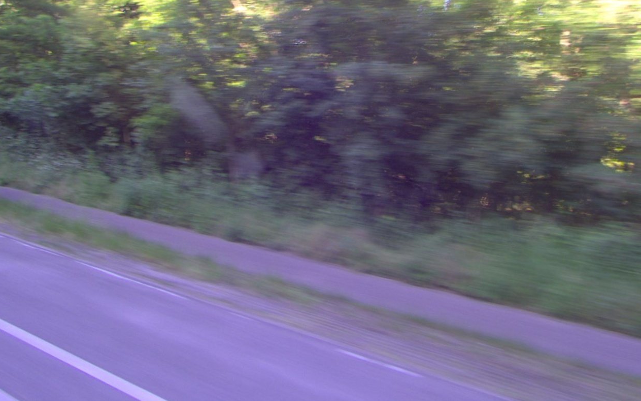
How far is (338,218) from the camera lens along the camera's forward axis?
10.2m

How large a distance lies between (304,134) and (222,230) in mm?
2873

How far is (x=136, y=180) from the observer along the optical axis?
13.0 m

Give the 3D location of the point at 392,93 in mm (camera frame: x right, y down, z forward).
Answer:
(1480, -2125, 10426)

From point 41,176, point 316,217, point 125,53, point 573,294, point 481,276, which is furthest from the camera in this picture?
point 41,176

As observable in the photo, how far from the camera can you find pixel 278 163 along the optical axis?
486 inches

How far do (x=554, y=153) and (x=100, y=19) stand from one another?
11.1 meters

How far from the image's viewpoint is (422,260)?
8418 mm

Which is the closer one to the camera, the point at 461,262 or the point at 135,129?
the point at 461,262

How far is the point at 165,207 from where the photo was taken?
11.6 meters

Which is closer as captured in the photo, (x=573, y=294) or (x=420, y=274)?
(x=573, y=294)

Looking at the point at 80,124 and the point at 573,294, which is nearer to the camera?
the point at 573,294

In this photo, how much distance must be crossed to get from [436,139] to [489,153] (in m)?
0.96

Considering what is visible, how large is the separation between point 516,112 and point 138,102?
992 cm

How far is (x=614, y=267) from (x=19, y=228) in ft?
32.4

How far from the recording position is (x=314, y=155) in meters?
11.8

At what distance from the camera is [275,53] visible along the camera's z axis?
12.5 meters

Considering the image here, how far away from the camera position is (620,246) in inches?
362

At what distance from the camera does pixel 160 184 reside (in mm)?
12240

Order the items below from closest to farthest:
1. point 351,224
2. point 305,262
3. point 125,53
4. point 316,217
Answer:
1. point 305,262
2. point 351,224
3. point 316,217
4. point 125,53

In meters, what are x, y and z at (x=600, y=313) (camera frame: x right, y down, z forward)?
(3.87, 1.49, 7.22)

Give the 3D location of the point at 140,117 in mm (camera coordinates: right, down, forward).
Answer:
(-5175, -2286, 14365)

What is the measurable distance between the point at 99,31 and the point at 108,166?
355 cm
